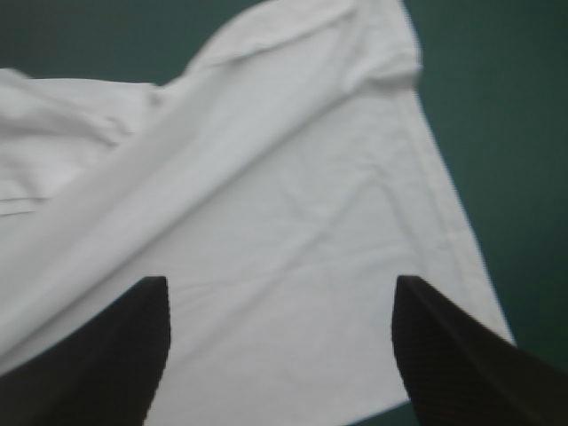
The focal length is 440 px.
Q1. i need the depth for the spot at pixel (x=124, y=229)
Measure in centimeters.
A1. Close to 35 cm.

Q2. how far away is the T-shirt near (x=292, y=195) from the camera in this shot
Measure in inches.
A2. About 16 in.

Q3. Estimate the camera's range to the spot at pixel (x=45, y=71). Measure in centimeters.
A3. Looks like 39 cm.

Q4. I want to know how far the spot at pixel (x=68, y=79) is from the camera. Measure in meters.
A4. Somewhere near 0.39 m.

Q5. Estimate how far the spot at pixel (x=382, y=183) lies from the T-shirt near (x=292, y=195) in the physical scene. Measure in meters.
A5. Close to 0.09 m.

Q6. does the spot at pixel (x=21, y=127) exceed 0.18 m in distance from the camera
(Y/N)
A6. Y

